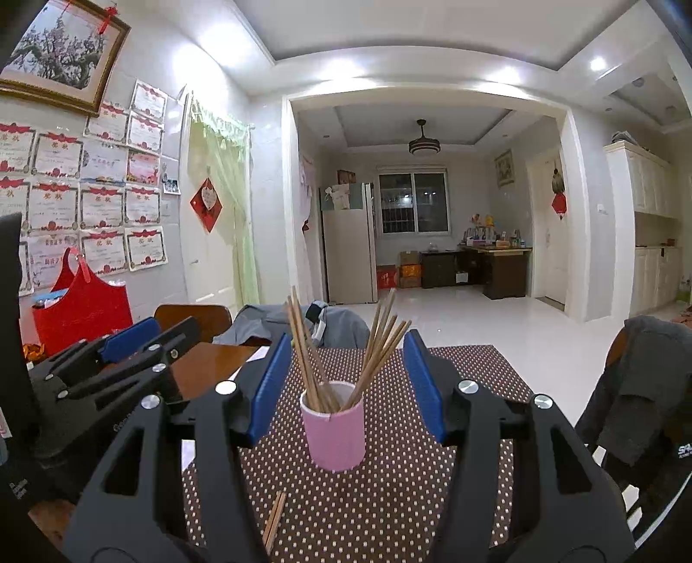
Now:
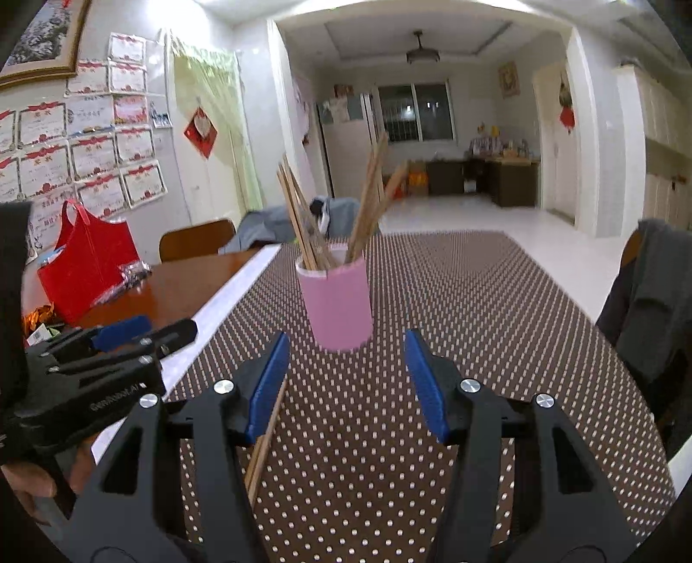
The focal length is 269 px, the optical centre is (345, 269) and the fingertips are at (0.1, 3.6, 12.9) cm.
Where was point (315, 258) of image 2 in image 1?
[317, 394]
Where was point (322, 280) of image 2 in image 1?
[325, 420]
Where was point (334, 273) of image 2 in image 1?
[337, 415]
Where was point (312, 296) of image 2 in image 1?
[314, 428]
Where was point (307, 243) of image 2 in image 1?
[310, 380]
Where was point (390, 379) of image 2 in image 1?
[380, 499]
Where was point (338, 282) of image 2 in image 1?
[340, 421]
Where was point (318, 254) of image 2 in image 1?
[320, 388]
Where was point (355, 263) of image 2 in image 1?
[356, 405]
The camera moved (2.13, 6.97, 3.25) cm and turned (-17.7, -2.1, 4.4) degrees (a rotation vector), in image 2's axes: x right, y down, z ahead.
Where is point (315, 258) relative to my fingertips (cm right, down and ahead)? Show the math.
In image 1: (317, 394)
Lens distortion: too large to triangulate
Depth ≈ 31.6 cm
Right of the camera = (x − centre x) × depth ÷ focal length = (315 − 345) × 31.6 ÷ 269 = -3.5 cm
Down from the camera = (y − centre y) × depth ÷ focal length = (258 − 269) × 31.6 ÷ 269 = -1.3 cm
Offset = (right, down, depth) − fingertips = (-3.5, -1.3, 31.6) − (0.1, 3.6, 12.9) = (-3.6, -4.9, 18.7) cm
Would closing now pinch that exact spot? no
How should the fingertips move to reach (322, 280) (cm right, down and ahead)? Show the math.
In image 1: (325, 420)
Lens distortion: too large to triangulate
Depth ≈ 28.2 cm
Right of the camera = (x − centre x) × depth ÷ focal length = (322 − 345) × 28.2 ÷ 269 = -2.4 cm
Down from the camera = (y − centre y) × depth ÷ focal length = (280 − 269) × 28.2 ÷ 269 = 1.2 cm
Offset = (right, down, depth) − fingertips = (-2.4, 1.2, 28.2) − (0.1, 3.6, 12.9) = (-2.5, -2.4, 15.3) cm
Would closing now pinch that exact spot? no
